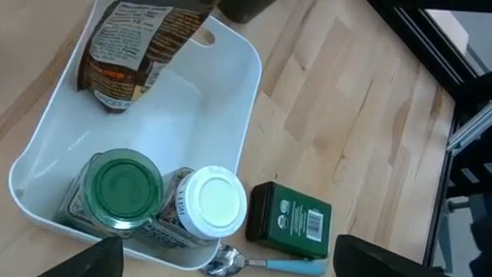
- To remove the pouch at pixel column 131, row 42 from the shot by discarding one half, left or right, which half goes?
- left
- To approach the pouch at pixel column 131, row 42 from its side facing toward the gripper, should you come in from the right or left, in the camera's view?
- right
